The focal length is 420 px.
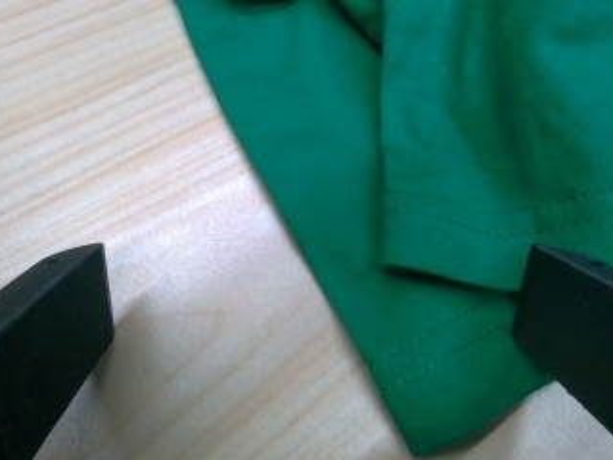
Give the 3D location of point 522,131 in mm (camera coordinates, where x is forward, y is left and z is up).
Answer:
(112, -56, 26)

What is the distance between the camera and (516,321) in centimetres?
8.9

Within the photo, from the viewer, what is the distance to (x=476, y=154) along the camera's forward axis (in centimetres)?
11.0

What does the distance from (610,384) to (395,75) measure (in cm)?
8.8

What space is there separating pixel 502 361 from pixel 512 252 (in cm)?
2.5

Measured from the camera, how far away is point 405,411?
0.293 feet

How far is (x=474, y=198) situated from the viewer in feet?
0.342

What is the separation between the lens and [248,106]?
0.119 m

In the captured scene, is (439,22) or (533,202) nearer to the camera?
(533,202)

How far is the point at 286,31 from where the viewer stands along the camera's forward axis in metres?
0.130

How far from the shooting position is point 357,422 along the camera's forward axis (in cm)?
8.9

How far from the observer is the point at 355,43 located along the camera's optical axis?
131 millimetres

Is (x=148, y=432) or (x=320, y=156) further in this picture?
(x=320, y=156)

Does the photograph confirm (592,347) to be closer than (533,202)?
Yes

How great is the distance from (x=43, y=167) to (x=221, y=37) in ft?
0.230

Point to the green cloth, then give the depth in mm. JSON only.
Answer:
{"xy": [481, 152], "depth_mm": 111}

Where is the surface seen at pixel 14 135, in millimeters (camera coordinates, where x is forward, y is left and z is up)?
(117, 87, 28)
